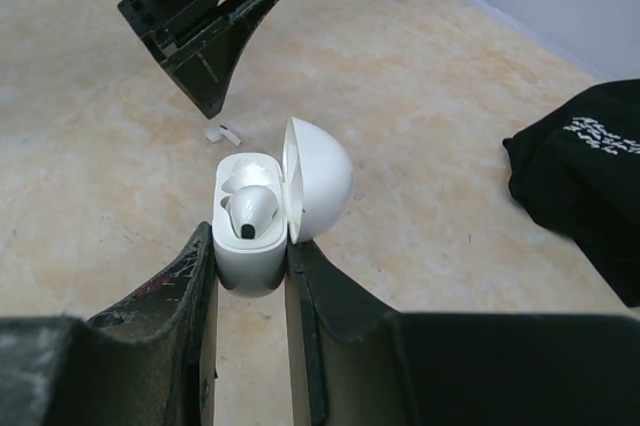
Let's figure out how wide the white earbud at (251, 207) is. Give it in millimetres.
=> That'd be about 13 mm.
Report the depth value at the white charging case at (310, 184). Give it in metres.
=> Somewhere near 0.117 m.
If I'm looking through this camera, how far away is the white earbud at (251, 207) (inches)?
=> It's about 4.7 in away.
